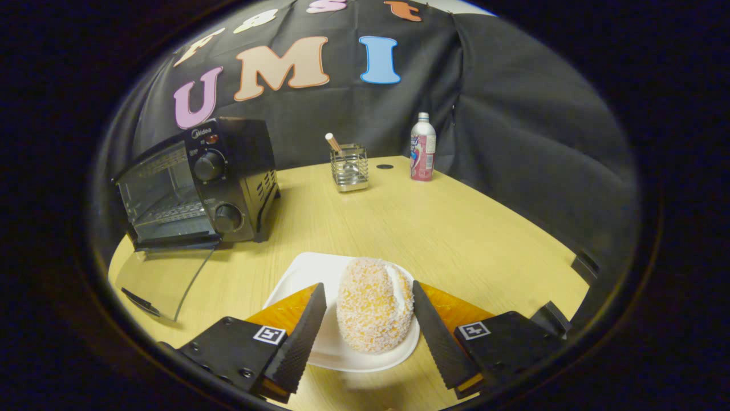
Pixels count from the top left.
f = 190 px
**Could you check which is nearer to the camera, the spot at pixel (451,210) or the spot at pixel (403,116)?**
the spot at pixel (451,210)

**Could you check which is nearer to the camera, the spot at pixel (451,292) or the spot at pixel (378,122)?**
the spot at pixel (451,292)

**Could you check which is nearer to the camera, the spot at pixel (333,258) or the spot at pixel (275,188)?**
the spot at pixel (333,258)

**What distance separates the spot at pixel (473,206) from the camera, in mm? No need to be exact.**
341 mm

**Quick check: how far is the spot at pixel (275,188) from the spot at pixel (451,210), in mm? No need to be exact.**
375 mm

